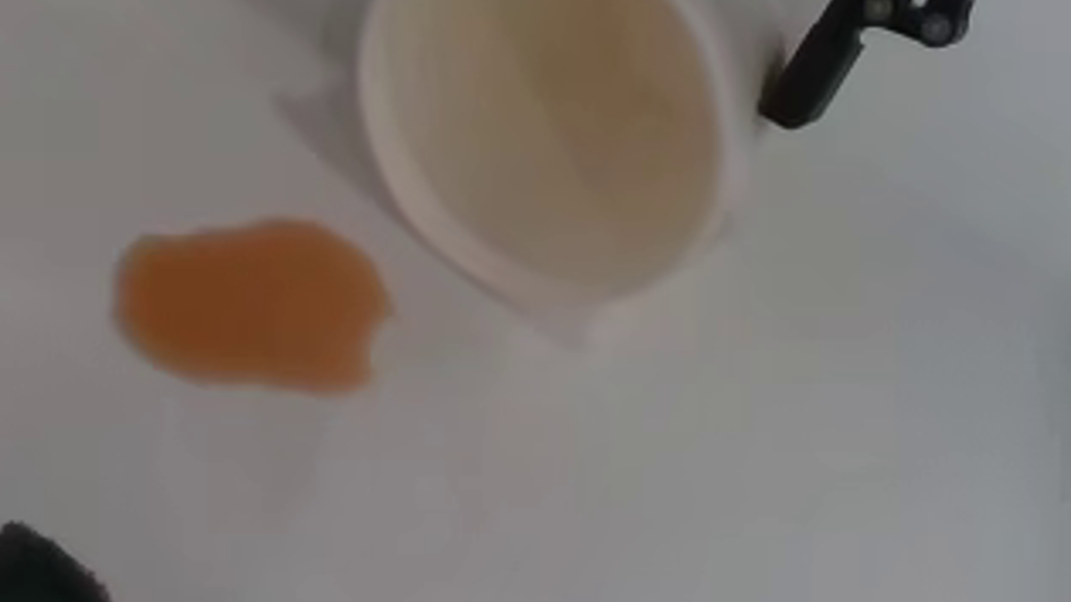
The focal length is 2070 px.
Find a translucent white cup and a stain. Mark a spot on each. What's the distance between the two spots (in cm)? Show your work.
Translucent white cup: at (562, 103), depth: about 38.0 cm
Stain: at (249, 304), depth: about 34.8 cm
Offset across the image: about 6.4 cm
Depth offset = 38.0 - 34.8 = 3.2 cm
Straight-line distance = sqrt(offset across the image^2 + depth offset^2) = sqrt(6.4^2 + 3.2^2) = 7.2 cm
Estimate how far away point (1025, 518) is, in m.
0.366
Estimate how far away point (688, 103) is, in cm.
37.2
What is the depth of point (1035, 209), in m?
0.435
